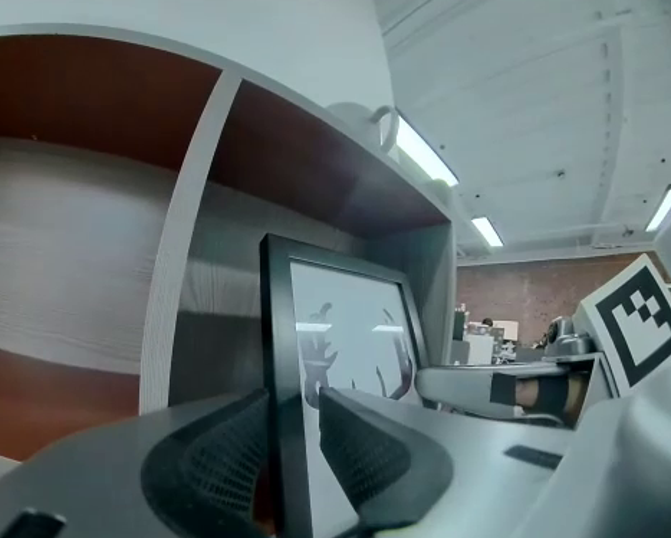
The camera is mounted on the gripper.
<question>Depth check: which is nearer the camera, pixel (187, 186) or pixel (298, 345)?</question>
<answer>Pretty sure it's pixel (187, 186).</answer>
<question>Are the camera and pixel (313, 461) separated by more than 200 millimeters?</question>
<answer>Nope.</answer>
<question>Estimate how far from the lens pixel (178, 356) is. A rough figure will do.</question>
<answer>I'd say 164 millimeters.</answer>
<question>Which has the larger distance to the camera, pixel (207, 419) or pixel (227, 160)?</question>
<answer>Looks like pixel (227, 160).</answer>
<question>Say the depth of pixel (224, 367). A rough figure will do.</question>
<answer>Pixel (224, 367) sits about 192 millimeters away.</answer>
